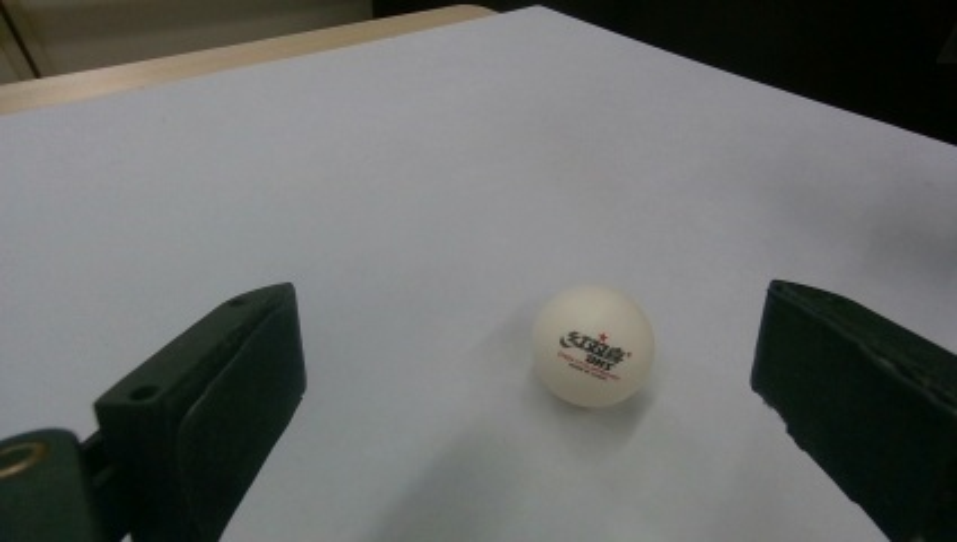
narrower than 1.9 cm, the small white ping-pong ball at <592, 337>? No.
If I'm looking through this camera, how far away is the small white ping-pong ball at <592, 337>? About 14.4 cm.
